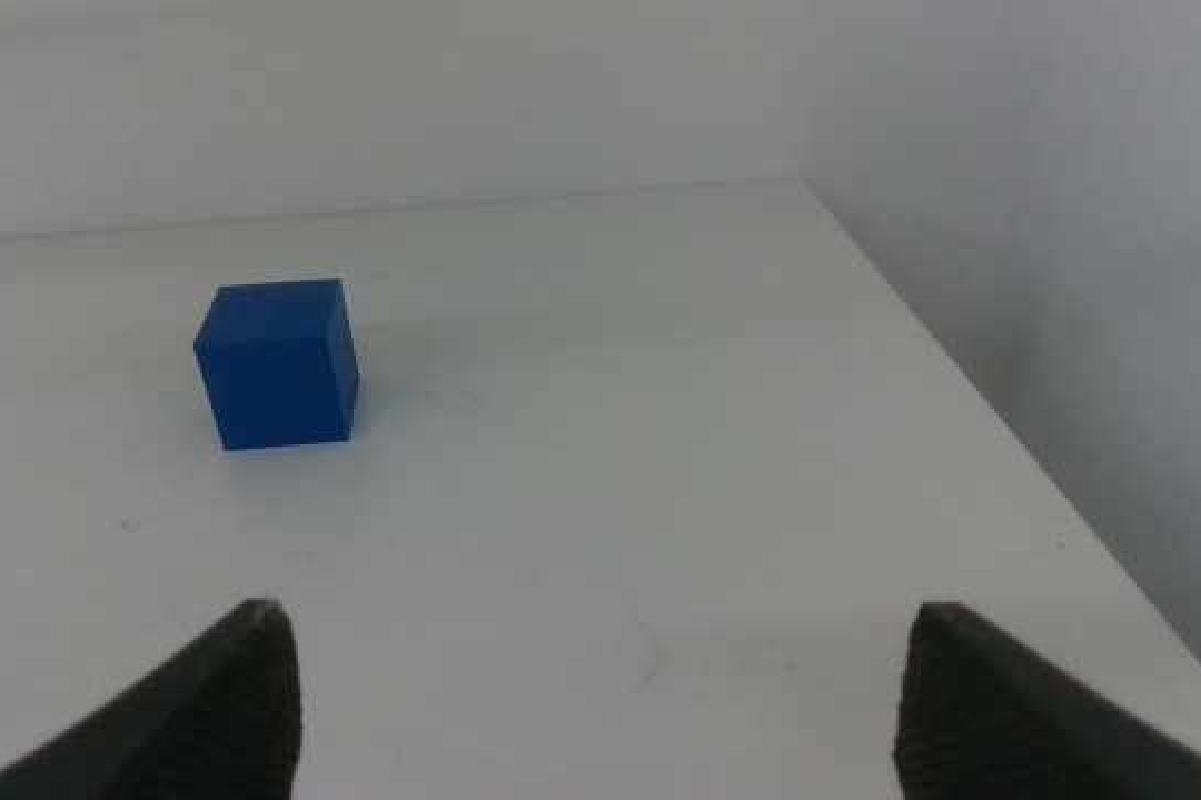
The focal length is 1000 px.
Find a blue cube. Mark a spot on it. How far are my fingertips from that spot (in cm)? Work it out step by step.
Where the fingertips would meet: pixel (596, 676), depth ≈ 11.9 cm
Blue cube: pixel (274, 363), depth ≈ 39.1 cm
Forward = object depth - fingertip depth = 39.1 - 11.9 = 27.2 cm
Right of the fingertips ≈ -10.8 cm
Down from the fingertips ≈ -4.8 cm
Straight-line distance = √(forward² + right² + down²) = √(27.2² + (-10.8)² + (-4.8)²) = 29.7 cm
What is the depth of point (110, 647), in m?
0.323
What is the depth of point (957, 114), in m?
0.625
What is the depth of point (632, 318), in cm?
49.3
